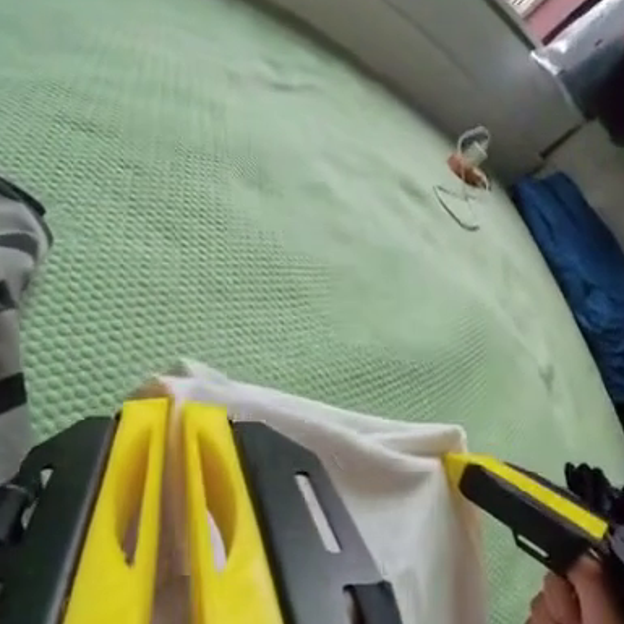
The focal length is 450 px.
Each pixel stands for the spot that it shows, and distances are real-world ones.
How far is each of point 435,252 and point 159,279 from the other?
43.9cm

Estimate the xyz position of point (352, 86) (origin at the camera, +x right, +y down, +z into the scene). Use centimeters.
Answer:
(10.4, -47.2, 93.7)

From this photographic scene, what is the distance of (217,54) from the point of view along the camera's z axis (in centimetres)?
56.7

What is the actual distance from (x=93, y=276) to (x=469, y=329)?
16.74 inches

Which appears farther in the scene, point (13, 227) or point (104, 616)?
point (13, 227)

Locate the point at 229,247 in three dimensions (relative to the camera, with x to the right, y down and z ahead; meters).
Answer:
(-0.054, -0.045, 0.310)

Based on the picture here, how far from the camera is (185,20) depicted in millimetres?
602

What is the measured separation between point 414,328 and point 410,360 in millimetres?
49

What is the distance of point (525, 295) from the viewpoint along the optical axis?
0.86 meters

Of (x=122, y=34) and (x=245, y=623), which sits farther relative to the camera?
(x=122, y=34)

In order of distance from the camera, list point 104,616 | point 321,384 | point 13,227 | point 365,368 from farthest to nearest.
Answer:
point 365,368 > point 321,384 > point 13,227 > point 104,616

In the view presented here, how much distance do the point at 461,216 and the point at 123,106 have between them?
0.65m

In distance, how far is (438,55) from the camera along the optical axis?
1.24 metres

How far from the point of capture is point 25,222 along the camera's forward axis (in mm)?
172

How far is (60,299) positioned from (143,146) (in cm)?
16.6

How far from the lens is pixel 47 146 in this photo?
0.26m

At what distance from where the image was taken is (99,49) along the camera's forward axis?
38.7 centimetres

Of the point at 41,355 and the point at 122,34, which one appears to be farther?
the point at 122,34

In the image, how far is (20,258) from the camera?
0.512ft

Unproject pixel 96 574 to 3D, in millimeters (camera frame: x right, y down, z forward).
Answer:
(-35, 44, 61)

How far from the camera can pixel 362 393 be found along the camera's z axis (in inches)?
12.43

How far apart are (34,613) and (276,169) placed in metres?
0.43

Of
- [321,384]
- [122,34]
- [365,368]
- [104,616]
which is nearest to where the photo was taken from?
[104,616]
